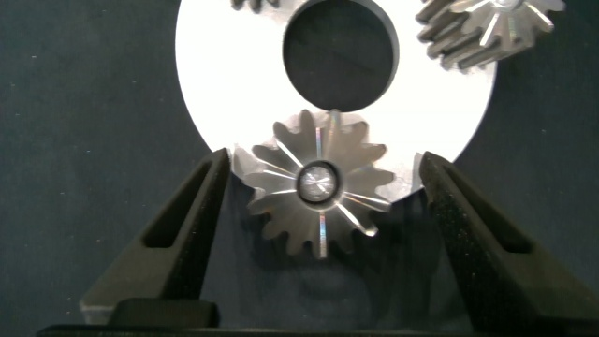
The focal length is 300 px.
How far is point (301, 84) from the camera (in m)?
0.138
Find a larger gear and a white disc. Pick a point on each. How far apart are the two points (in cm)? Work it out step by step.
Larger gear: at (319, 179), depth ≈ 10.9 cm
White disc: at (241, 96), depth ≈ 12.6 cm
Offset in the image plane ≈ 4.6 cm
Depth offset = 12.6 − 10.9 = 1.7 cm
Total distance = √(offset in the image plane² + depth offset²) = √(4.6² + 1.7²) = 4.9 cm
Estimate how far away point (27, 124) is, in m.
0.134
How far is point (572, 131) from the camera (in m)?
0.150
